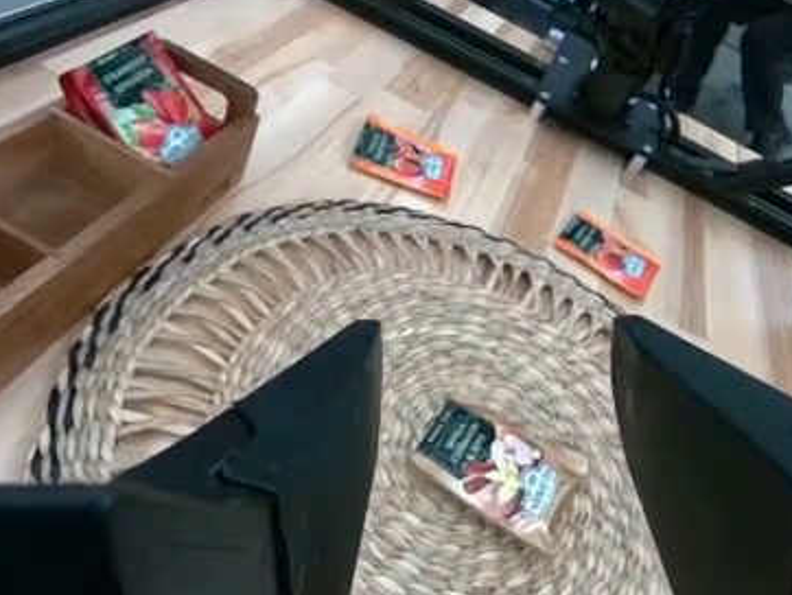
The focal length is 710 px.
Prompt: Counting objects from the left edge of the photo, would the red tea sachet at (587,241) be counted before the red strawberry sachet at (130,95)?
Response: no

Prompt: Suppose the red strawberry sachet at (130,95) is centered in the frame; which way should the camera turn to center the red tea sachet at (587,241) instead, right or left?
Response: right

